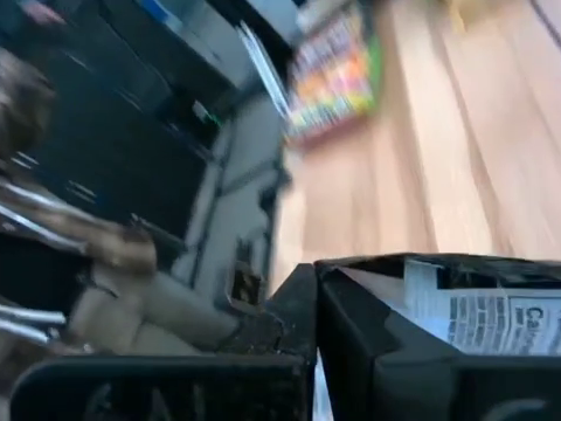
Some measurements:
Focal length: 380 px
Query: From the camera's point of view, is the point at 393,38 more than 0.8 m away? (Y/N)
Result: N
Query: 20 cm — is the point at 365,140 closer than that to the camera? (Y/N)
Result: N
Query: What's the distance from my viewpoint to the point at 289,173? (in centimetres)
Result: Somewhere near 49.3 cm.
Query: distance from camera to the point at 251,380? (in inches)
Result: That's 1.4 in.
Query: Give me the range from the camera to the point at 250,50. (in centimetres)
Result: I'd say 59.8 cm.
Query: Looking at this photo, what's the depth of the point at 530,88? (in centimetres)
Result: Looks like 29.2 cm.
